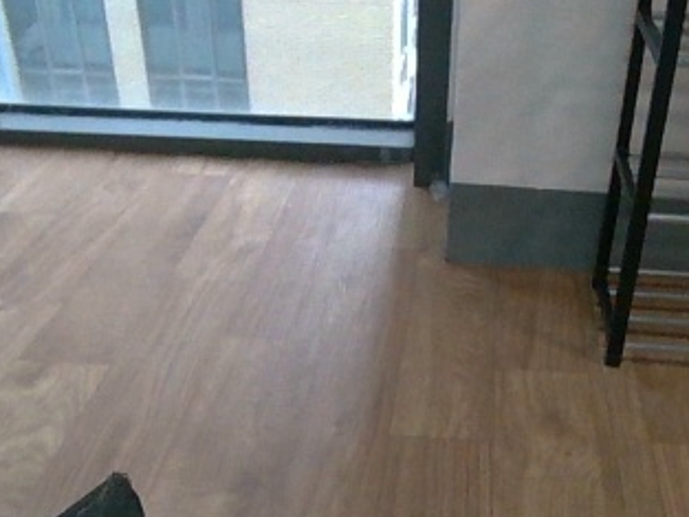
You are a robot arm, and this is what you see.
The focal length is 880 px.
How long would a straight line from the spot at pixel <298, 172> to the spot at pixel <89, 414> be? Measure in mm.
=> They're about 665 mm apart.
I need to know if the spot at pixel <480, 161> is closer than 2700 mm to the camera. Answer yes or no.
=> yes
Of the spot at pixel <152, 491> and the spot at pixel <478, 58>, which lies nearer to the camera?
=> The nearer one is the spot at pixel <152, 491>.
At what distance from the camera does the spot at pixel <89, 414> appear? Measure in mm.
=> Roughly 926 mm.
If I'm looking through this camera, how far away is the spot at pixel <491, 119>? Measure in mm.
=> Maybe 1160 mm.
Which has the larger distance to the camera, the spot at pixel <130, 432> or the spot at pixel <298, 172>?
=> That's the spot at pixel <298, 172>.
